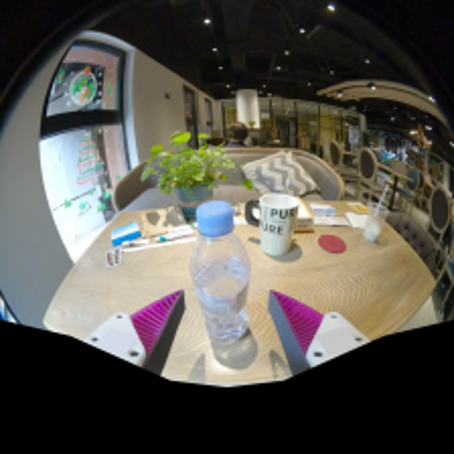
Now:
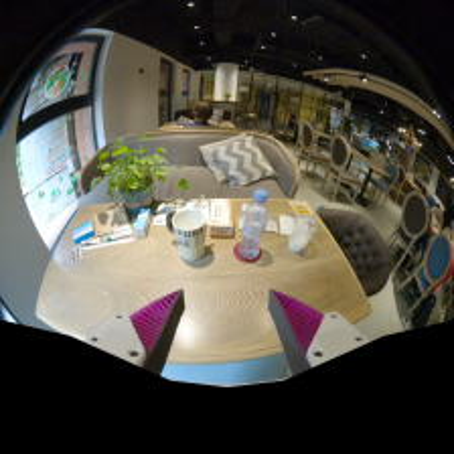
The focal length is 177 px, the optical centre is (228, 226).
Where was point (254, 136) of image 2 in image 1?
[292, 153]
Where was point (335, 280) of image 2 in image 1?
[408, 262]
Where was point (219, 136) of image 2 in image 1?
[259, 155]
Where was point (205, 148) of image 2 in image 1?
[247, 167]
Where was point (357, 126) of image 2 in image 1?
[374, 140]
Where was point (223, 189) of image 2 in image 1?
hidden
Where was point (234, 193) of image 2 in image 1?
hidden
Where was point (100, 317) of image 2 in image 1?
hidden
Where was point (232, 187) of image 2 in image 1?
hidden
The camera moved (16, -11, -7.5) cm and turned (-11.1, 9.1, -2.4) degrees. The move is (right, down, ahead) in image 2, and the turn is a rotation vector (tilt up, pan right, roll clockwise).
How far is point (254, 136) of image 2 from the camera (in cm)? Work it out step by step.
Same point in image 1: (292, 153)
Lens distortion: too large to triangulate
Depth ≈ 145.8 cm
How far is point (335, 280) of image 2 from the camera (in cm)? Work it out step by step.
Same point in image 1: (408, 262)
Lens distortion: too large to triangulate
Depth ≈ 48.0 cm
